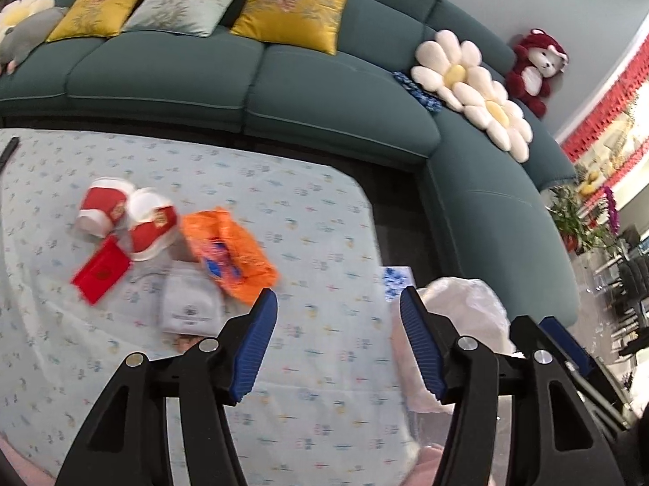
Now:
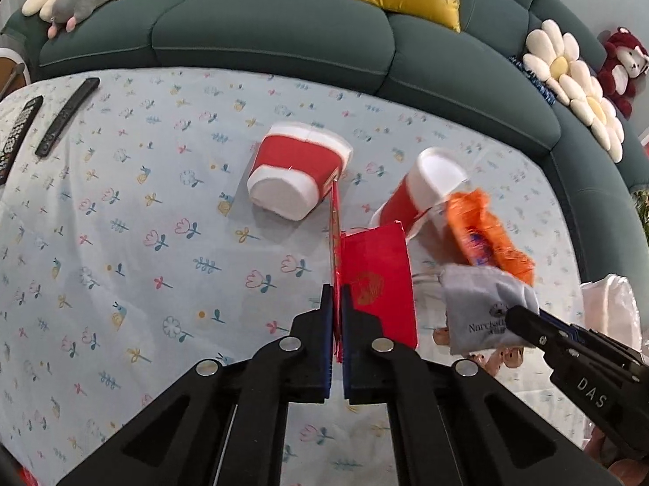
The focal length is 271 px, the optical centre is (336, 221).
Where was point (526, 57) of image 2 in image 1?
[414, 70]
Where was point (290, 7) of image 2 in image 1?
[168, 54]
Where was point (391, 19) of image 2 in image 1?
[266, 50]
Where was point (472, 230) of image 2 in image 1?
[217, 240]
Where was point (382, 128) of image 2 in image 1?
[172, 167]
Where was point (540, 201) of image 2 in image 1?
[332, 210]
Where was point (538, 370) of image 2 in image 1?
[291, 367]
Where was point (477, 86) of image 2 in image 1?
[331, 106]
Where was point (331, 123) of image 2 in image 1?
[137, 169]
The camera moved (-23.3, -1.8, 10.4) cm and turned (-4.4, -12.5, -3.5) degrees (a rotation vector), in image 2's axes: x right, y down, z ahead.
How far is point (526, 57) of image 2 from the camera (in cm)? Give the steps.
In image 1: (414, 70)
Lens distortion: too large to triangulate
Depth ≈ 86.3 cm
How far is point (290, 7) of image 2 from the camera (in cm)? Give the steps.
In image 1: (168, 54)
Lens distortion: too large to triangulate
Depth ≈ 57.2 cm
